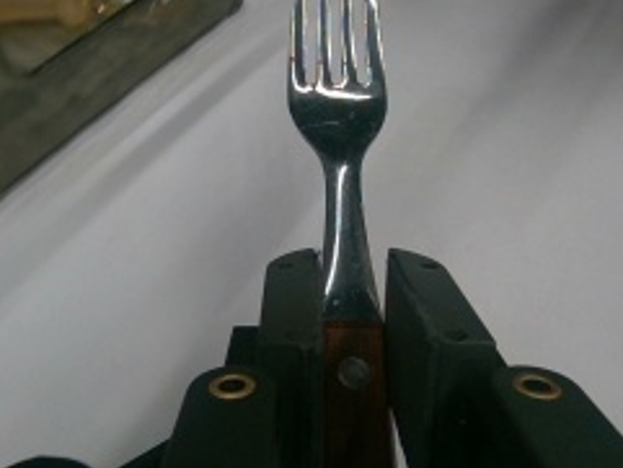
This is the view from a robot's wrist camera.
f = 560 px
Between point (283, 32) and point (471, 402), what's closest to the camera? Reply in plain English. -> Point (471, 402) is closest.
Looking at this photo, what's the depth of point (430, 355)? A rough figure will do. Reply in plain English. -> 8 cm or so.
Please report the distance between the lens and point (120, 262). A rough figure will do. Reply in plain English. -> Point (120, 262) sits about 17 cm away.
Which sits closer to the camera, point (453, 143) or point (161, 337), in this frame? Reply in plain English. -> Point (161, 337) is closer.
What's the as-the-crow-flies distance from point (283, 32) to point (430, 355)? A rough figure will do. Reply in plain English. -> That's roughly 19 cm.
